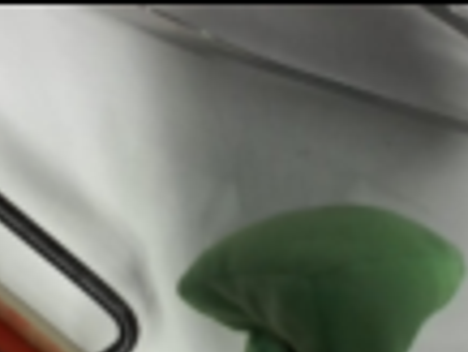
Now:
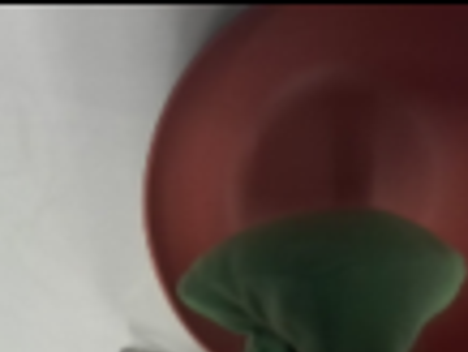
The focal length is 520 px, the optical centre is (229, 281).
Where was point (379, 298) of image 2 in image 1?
moved
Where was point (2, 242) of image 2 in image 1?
out of view
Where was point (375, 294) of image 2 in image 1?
moved
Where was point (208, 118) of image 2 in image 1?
out of view
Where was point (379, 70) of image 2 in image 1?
out of view
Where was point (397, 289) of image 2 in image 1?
moved
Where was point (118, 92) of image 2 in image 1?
out of view
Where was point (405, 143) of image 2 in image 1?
out of view
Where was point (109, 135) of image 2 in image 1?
out of view
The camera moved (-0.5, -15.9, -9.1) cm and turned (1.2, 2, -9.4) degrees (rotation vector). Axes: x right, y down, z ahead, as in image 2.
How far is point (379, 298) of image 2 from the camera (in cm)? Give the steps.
In image 1: it moved, so can't triangulate
Depth by eye ≈ 12.5 cm
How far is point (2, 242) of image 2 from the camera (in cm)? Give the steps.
In image 1: out of view, so can't triangulate
Depth by eye ≈ 27.7 cm
